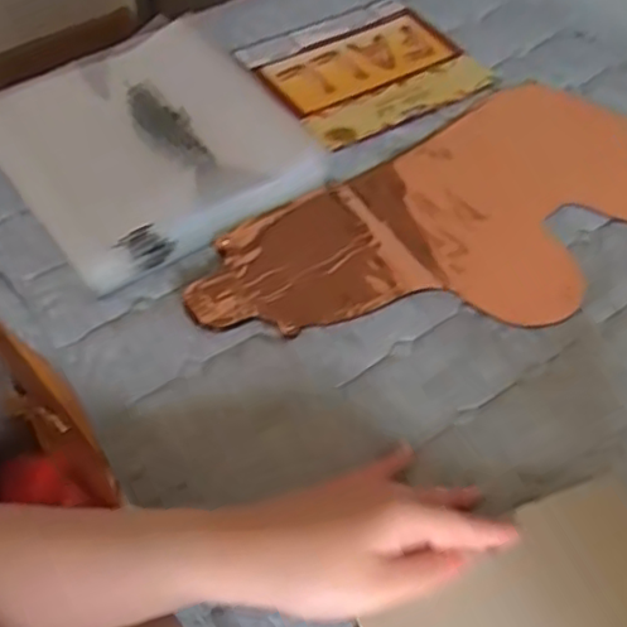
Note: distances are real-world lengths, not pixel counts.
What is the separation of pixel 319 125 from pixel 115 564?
1.364 ft

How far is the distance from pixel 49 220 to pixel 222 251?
130mm

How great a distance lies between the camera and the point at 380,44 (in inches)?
28.31

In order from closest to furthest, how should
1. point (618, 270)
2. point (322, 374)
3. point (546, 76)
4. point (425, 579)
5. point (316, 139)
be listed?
point (425, 579) → point (322, 374) → point (618, 270) → point (316, 139) → point (546, 76)

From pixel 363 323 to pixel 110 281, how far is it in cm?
18.0

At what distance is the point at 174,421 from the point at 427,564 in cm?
18.6

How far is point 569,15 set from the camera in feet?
2.487

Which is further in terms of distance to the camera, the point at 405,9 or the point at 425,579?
the point at 405,9

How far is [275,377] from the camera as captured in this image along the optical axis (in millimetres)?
486

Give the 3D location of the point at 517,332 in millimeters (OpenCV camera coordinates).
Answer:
(144, 15, 519)

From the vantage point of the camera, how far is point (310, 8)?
0.733 metres

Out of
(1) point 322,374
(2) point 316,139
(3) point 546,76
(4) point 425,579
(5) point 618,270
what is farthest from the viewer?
(3) point 546,76

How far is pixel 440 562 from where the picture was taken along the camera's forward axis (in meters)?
0.374

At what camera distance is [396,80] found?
0.690 meters

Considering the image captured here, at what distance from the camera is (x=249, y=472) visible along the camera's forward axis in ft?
1.470

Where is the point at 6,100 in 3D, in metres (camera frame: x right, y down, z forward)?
(-0.240, -0.164, 0.589)

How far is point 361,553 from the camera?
35.6 cm

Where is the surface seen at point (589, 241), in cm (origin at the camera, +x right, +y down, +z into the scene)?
(21.5, -5.3, 58.2)

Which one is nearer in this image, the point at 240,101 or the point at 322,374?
the point at 322,374

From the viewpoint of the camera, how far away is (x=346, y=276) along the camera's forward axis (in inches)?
21.41

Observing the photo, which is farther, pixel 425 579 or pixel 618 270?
pixel 618 270

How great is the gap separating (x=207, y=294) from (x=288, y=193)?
11.5 cm

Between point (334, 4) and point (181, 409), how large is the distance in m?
0.467
